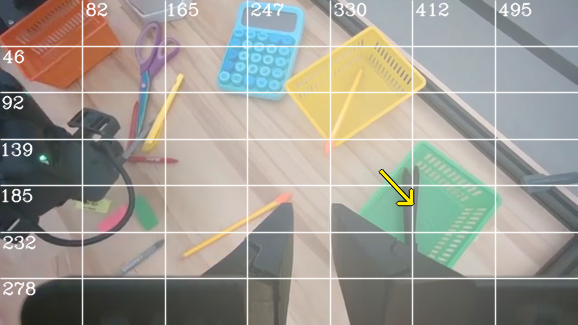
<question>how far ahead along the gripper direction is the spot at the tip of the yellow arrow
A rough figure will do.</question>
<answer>~10 inches</answer>
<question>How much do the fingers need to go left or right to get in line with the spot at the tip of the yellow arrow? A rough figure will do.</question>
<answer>6 inches right</answer>
